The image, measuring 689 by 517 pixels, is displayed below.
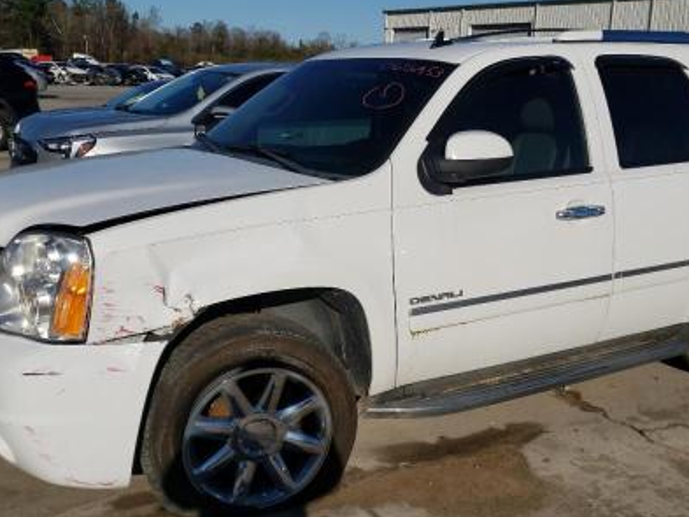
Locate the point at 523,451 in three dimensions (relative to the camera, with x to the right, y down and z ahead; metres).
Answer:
(0.83, 0.90, 3.95)

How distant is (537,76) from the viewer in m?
3.90

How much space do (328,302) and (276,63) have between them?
22.4 feet

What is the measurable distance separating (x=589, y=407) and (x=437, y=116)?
192 centimetres

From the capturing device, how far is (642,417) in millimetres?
4375

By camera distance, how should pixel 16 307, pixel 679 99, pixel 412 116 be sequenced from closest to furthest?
pixel 16 307 → pixel 412 116 → pixel 679 99

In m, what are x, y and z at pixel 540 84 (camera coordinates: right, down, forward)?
(0.91, -0.81, 3.91)

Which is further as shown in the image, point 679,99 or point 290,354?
point 679,99

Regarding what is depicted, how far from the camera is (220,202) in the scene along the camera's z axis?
3.09 meters

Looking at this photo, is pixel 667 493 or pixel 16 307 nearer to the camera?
pixel 16 307

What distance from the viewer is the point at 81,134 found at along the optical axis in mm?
7767

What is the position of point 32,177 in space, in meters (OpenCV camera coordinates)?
(-1.33, -0.34, 3.62)

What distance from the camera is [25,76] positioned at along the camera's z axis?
50.6 ft

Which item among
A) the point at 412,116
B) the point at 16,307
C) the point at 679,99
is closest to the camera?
the point at 16,307

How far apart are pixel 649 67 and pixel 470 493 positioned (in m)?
2.32

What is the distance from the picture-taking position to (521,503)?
136 inches

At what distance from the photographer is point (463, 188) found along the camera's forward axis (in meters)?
3.50

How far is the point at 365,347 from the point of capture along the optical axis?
3.39 metres

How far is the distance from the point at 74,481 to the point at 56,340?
52 centimetres

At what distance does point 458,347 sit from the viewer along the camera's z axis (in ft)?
11.8

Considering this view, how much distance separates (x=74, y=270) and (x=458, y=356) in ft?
5.32

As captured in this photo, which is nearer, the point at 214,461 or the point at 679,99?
the point at 214,461

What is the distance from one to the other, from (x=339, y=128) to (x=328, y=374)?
1145mm
